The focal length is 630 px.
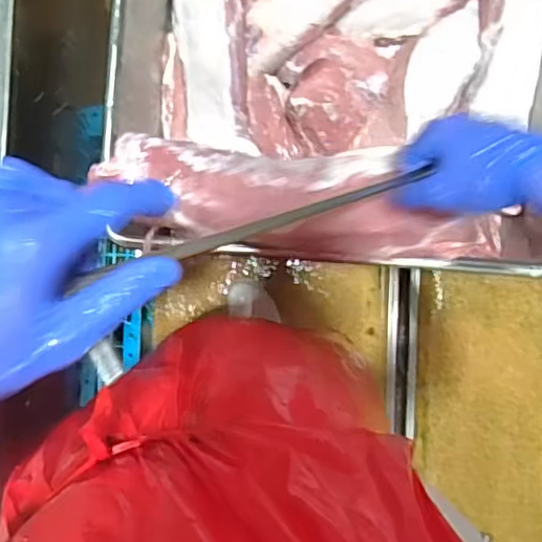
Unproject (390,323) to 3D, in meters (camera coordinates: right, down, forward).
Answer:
(0.258, 0.114, 1.423)

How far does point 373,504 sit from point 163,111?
0.852m

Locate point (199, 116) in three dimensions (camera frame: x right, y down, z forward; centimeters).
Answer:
(-12.0, -25.7, 103.1)

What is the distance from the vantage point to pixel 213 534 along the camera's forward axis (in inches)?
11.75

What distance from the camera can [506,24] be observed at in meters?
0.980

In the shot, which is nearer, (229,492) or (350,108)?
(229,492)

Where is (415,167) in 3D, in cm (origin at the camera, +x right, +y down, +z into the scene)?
(11.7, -8.6, 53.2)

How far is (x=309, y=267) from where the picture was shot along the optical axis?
4.644 feet

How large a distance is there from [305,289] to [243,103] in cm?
50.1

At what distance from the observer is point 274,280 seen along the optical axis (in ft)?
4.670

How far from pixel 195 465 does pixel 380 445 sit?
0.113 metres

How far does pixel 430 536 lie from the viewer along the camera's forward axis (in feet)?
0.970

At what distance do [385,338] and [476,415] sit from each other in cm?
25.0

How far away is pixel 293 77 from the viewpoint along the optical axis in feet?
3.493

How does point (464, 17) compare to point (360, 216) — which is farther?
point (464, 17)

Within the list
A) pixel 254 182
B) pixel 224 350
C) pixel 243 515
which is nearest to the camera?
pixel 243 515

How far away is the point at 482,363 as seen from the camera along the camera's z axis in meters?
1.420

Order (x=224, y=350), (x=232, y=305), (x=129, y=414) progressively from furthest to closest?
1. (x=232, y=305)
2. (x=224, y=350)
3. (x=129, y=414)

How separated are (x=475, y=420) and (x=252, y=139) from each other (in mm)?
798

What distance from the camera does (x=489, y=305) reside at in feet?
4.653

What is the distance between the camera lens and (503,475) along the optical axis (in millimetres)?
1406

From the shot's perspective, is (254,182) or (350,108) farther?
(350,108)

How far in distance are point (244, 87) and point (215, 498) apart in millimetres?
831
